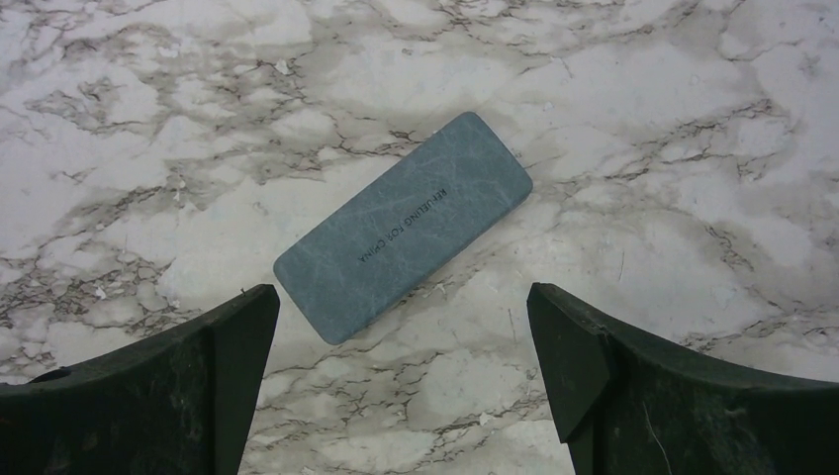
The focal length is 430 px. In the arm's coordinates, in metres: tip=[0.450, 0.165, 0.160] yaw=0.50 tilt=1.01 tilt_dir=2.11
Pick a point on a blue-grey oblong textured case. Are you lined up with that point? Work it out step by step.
Blue-grey oblong textured case: at (458, 183)
Going straight down, the gripper lands at: (424, 294)
Error right in the picture ≈ 0.023 m
Error up in the picture ≈ 0.066 m
Picture right, in the arm's axes = (cos(yaw), sin(yaw)) = (cos(0.50), sin(0.50)) = (0.878, 0.479)
Picture up, in the arm's axes = (-sin(yaw), cos(yaw)) = (-0.479, 0.878)
Move = error right × picture right + error up × picture up = 0.023 × (0.878, 0.479) + 0.066 × (-0.479, 0.878) = (-0.011, 0.069) m
New position = tip + move = (0.450, 0.165) + (-0.011, 0.069) = (0.439, 0.234) m
Length of the move = √((-0.011)² + 0.069²) = 0.070 m
Lined up (within 0.02 m)? 0.070 ≥ 0.02, so no
